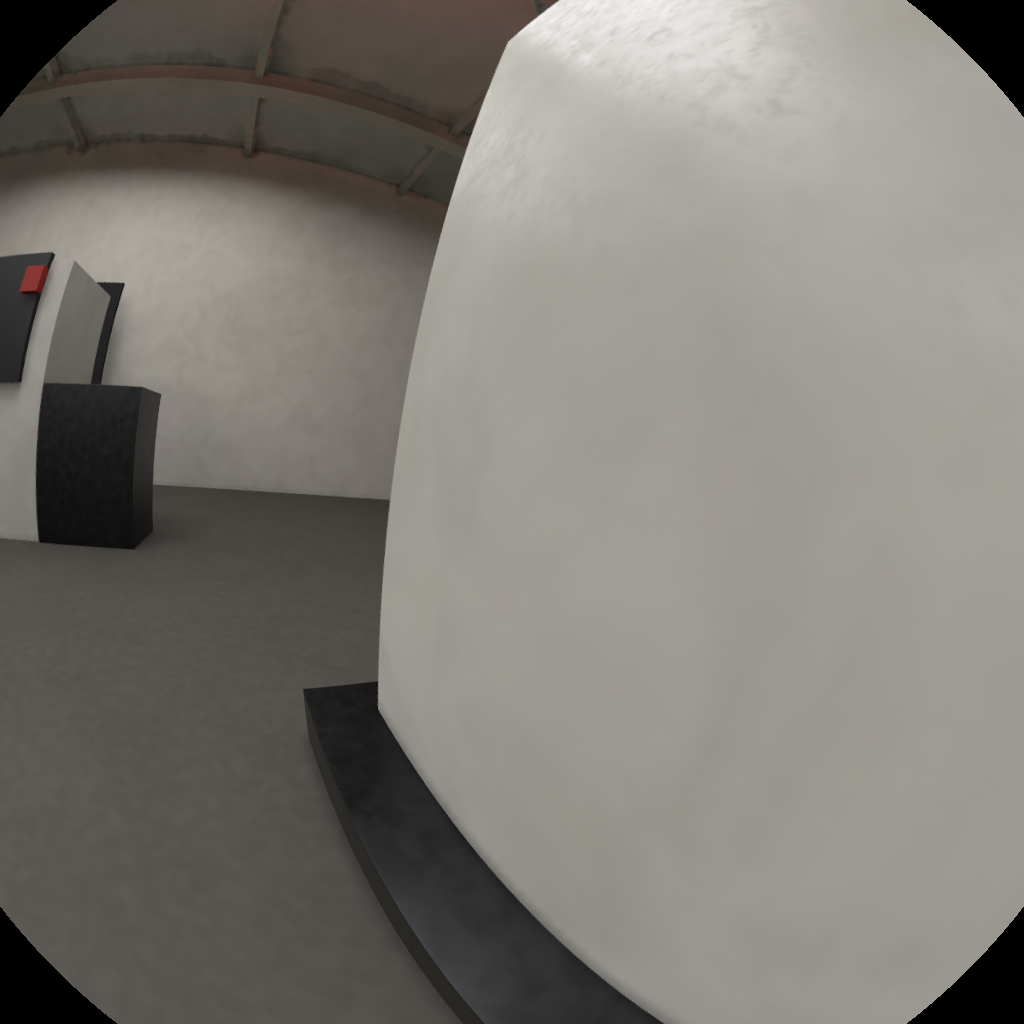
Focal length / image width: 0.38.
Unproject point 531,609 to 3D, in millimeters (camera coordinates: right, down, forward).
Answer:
(22, 108, 423)

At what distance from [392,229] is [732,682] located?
270.78 inches

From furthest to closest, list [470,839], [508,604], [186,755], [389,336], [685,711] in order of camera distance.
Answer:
[389,336]
[186,755]
[470,839]
[508,604]
[685,711]

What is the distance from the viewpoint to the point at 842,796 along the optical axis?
14.6 centimetres

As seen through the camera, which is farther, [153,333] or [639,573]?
[153,333]

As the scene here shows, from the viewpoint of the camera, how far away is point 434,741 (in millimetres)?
609

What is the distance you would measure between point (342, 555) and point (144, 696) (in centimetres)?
195.6

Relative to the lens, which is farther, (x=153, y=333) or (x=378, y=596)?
(x=153, y=333)

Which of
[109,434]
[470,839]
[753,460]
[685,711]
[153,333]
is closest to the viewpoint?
[753,460]

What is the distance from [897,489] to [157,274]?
6636mm

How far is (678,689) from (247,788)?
0.996m

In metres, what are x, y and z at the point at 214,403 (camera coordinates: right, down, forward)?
(-4.006, -1.461, 4.039)

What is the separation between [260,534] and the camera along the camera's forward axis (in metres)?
2.725

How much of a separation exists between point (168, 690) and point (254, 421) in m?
4.739

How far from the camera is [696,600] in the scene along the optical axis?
271mm

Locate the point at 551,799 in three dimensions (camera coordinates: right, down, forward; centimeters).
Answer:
(4.7, 34.0, 37.2)

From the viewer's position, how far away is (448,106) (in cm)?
287.6

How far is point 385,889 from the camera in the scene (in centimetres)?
38.5

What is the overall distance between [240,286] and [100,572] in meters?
4.551

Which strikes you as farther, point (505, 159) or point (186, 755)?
point (186, 755)

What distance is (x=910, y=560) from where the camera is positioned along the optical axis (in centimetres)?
14.5

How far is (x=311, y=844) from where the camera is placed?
0.537 meters

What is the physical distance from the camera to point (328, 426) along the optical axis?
16.774 feet
